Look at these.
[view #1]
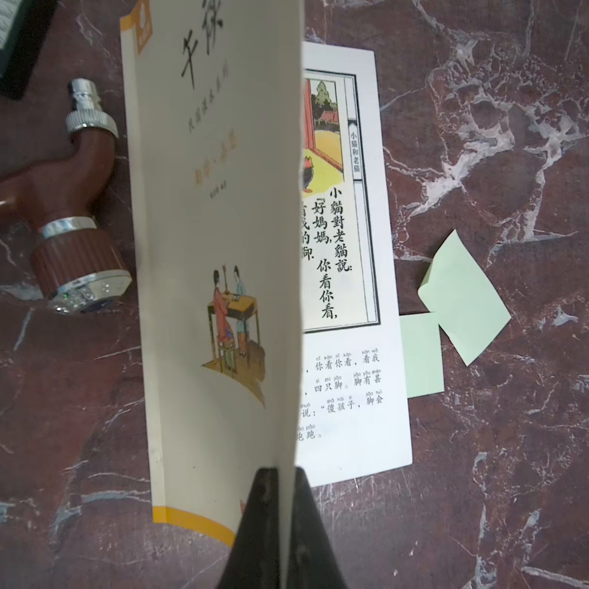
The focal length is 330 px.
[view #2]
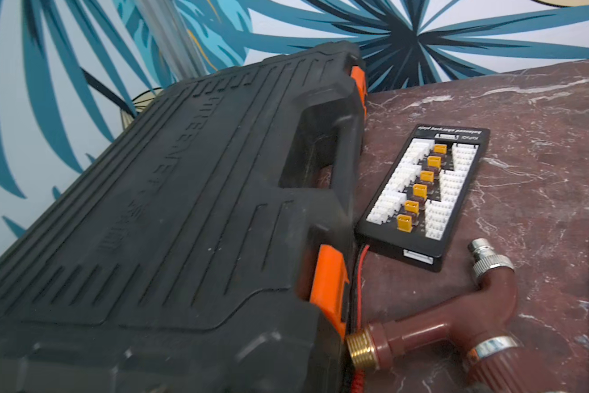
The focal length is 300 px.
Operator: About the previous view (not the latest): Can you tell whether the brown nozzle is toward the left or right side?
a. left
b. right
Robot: a
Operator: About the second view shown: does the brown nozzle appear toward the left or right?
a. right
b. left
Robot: a
